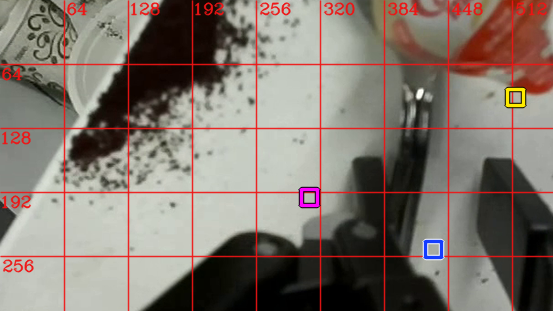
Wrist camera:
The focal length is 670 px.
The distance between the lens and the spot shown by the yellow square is 16.7 centimetres.
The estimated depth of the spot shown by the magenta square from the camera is 17.3 centimetres.
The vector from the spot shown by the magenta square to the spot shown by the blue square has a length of 3.8 centimetres.
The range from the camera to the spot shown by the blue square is 18.1 centimetres.
